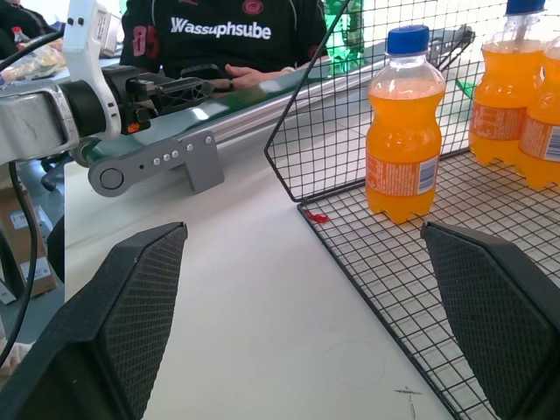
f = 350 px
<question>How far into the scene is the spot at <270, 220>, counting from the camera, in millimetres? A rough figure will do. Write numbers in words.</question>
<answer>Three hundred fifty-three millimetres</answer>
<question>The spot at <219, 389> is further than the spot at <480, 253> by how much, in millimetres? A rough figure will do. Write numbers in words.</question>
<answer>One hundred forty-two millimetres</answer>
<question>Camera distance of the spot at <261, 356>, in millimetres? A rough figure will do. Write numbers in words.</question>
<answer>Two hundred thirty millimetres</answer>
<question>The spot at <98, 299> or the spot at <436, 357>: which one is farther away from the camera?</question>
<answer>The spot at <436, 357></answer>
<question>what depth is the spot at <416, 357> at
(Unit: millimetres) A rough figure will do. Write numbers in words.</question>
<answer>Two hundred thirteen millimetres</answer>
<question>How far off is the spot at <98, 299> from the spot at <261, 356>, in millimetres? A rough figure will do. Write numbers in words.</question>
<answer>One hundred eighty-nine millimetres</answer>
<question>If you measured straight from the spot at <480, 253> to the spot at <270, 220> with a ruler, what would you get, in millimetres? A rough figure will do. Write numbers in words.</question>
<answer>Two hundred eighty-four millimetres</answer>
